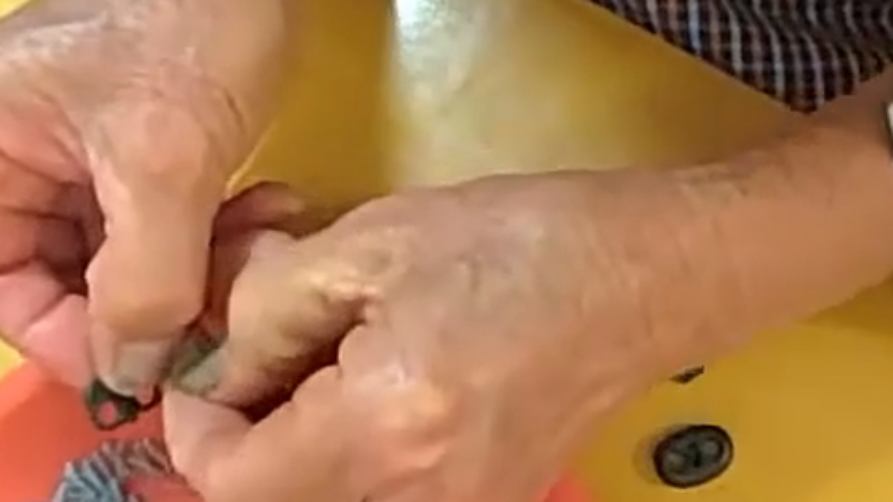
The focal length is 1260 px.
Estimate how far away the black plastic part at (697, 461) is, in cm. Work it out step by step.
Edges: (649, 455), (735, 455)
Actual size ≈ 2.4 cm
Apparent size = 735 - 649 = 86 px
Depth = focal length * actual size / apparent size = 1260 * 2.4 / 86 = 35.2 cm
